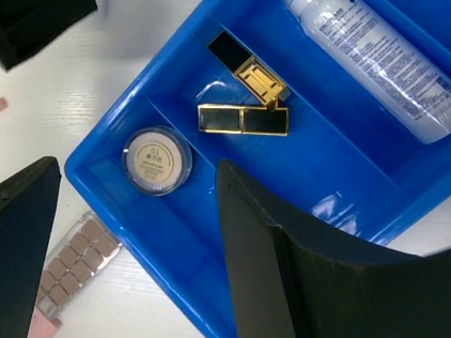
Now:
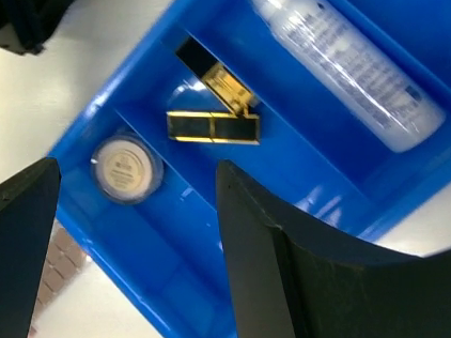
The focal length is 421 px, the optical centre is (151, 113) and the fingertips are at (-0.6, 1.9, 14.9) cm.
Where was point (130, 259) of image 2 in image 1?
[161, 247]
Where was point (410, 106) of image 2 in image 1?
[442, 97]
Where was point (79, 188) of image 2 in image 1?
[110, 179]
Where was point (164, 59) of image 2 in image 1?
[196, 53]
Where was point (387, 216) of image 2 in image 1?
[417, 204]
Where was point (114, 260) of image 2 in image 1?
[146, 249]
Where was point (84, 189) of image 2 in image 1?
[115, 180]
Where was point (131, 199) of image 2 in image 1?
[160, 190]
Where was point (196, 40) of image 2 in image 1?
[229, 33]
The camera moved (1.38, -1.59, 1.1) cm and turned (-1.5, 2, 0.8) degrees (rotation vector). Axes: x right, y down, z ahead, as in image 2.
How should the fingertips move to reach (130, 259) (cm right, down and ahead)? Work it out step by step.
Same point in image 1: (161, 247)
Lens distortion: small
With the camera's turn undone = (161, 247) rotated by (1.5, -2, -0.8) degrees = (148, 235)
Shift in y = 235 - 259 = -24 px
Pixels from centre = 235 - 113 = 122 px
Depth = (focal length * move down - pixels from centre * move ahead) / shift = (421 * (-1.59) - 122 * 1.1) / (-24) = (-669.39 - 134.2) / (-24) = -803.59 / (-24) = 33.5 cm
Right of the camera = (x - centre x) * depth / focal length = (130 - 151) * 33.5 / 421 = -1.7 cm
Down from the camera = (y - centre y) * depth / focal length = (259 - 113) * 33.5 / 421 = 11.6 cm
From the fingertips = (right, down, depth) - fingertips = (-1.7, 11.6, 33.5) - (-0.6, 1.9, 14.9) = (-1.1, 9.7, 18.6) cm
Between the fingers? no
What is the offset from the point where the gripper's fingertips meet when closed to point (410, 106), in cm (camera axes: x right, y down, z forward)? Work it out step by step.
Same point in image 1: (442, 97)
Lens distortion: small
With the camera's turn undone = (442, 97) rotated by (1.5, -2, -0.8) degrees = (421, 83)
Shift in y = 83 - 106 = -23 px
Pixels from centre = 83 - 113 = -30 px
Depth = (focal length * move down - pixels from centre * move ahead) / shift = (421 * (-1.59) - (-30) * 1.1) / (-23) = (-669.39 - (-33)) / (-23) = -636.39 / (-23) = 27.7 cm
Right of the camera: about 17.3 cm
Down from the camera: about -0.5 cm
From the fingertips = (right, down, depth) - fingertips = (17.3, -0.5, 27.7) - (-0.6, 1.9, 14.9) = (17.9, -2.4, 12.8) cm
Between the fingers? no
